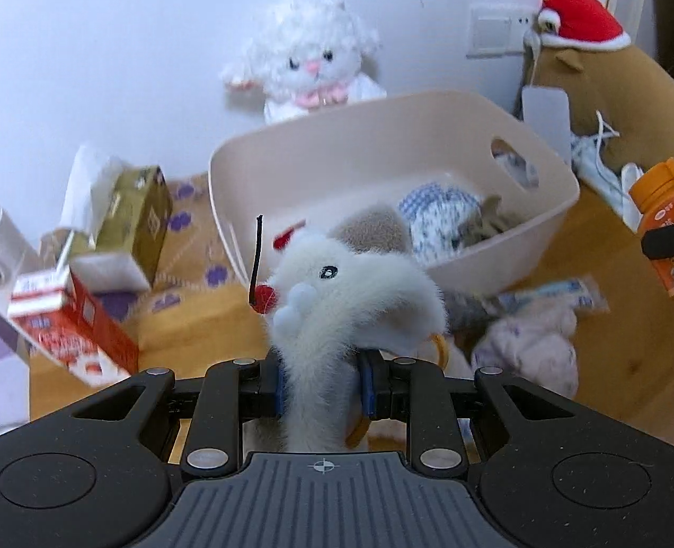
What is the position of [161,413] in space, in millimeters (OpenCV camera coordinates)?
(-40, 33, 81)

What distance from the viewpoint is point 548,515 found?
0.148ft

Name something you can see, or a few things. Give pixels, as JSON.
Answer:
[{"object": "beige bin", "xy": [533, 241]}, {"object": "red milk carton", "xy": [72, 321]}, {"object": "orange bottle", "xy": [671, 220]}, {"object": "grey-white plush mouse", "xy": [353, 294]}]

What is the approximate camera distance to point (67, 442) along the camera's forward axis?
5.7 centimetres

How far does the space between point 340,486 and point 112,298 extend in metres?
0.438

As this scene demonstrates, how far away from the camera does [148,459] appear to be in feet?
0.191

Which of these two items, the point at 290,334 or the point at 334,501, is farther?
the point at 290,334

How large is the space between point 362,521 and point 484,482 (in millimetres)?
21

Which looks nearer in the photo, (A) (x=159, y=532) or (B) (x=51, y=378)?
(A) (x=159, y=532)

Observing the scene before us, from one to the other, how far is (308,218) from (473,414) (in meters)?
0.365

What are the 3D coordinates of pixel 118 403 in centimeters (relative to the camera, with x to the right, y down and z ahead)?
(-5.2, 3.2, 8.1)

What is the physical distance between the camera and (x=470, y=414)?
92mm

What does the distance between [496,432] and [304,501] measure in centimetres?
4.5

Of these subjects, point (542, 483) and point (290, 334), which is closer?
point (542, 483)

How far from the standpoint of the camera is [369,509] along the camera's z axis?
52 millimetres

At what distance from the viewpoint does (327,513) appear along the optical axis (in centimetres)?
5.1

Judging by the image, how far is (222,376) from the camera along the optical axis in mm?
94

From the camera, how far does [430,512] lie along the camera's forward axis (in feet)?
0.166
